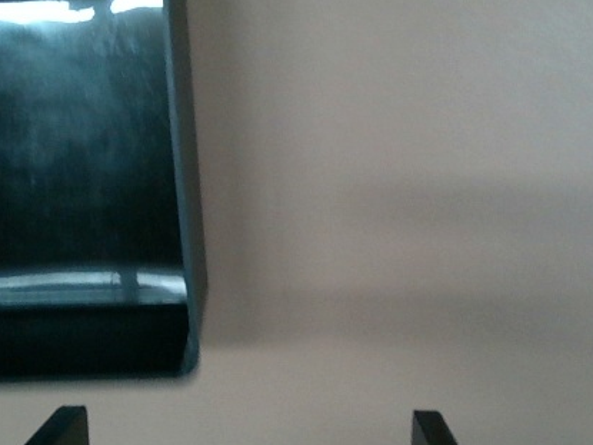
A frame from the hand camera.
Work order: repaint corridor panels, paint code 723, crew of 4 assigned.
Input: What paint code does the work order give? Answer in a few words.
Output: Paint code 723
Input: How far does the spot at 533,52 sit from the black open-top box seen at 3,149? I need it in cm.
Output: 37 cm.
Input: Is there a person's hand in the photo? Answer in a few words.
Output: No, there isn't.
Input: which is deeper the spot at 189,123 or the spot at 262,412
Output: The spot at 262,412.
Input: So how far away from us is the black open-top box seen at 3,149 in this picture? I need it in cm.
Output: 38 cm.
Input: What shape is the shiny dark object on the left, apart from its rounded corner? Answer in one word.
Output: Rectangular
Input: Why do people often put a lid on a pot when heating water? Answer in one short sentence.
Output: A lid keeps the heat in, so the water boils sooner.
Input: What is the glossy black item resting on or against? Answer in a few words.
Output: A plain, pale surface
